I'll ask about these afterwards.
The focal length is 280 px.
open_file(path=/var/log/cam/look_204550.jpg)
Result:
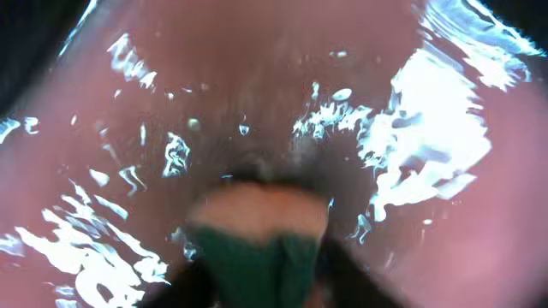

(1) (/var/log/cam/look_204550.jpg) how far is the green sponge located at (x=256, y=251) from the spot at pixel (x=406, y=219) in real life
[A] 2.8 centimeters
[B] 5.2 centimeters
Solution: [B]
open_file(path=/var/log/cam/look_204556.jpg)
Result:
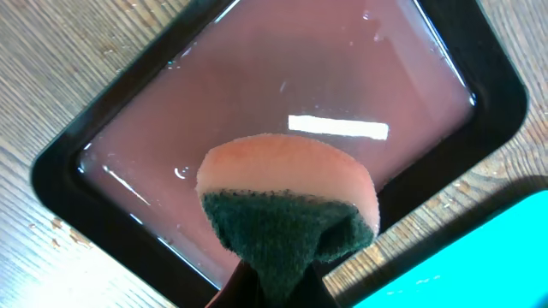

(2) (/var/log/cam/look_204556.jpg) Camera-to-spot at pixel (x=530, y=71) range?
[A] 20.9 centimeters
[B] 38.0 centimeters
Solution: [A]
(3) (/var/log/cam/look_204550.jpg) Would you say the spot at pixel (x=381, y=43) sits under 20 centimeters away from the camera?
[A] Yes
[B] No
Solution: [A]
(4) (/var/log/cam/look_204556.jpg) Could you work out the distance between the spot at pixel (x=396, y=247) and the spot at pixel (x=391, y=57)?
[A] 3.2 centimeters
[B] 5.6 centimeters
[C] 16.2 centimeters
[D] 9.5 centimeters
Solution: [C]
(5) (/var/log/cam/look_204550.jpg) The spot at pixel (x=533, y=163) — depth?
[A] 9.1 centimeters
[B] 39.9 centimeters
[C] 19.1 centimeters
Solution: [A]
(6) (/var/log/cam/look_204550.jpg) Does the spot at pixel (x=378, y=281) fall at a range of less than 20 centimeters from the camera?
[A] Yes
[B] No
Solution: [A]
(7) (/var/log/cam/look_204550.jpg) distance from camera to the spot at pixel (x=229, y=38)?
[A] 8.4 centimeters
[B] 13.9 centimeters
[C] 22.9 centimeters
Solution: [A]
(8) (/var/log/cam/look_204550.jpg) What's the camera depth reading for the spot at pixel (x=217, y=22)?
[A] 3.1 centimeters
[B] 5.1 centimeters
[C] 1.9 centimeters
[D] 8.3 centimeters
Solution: [D]
